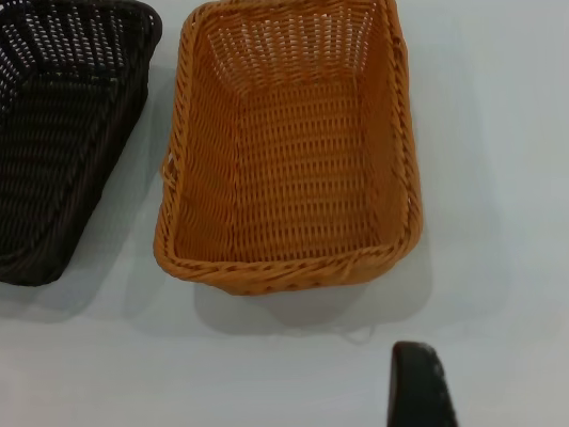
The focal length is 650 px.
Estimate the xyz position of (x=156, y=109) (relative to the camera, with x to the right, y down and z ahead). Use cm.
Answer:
(-12.8, -10.4, 65.3)

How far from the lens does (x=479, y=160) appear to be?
0.556 m

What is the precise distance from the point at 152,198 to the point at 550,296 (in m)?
0.347

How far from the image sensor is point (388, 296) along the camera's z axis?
1.666ft

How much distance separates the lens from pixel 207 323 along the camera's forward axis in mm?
523

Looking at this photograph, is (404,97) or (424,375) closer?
(424,375)

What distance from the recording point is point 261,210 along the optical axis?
0.560 m

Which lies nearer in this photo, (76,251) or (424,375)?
(424,375)

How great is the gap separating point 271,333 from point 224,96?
9.26 inches

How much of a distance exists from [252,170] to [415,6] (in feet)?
0.822

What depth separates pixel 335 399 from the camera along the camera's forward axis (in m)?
0.474

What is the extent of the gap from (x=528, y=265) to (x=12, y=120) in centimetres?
51.4

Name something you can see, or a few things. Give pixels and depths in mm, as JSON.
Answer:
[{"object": "black basket", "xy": [46, 130], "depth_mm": 655}, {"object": "brown basket", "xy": [291, 153], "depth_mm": 587}]

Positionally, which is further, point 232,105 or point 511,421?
point 232,105

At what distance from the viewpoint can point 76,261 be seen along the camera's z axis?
575mm

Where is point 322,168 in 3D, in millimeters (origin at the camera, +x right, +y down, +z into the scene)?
(34, -40, 572)

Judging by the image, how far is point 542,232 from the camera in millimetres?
513

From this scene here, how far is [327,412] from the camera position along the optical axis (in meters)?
0.470
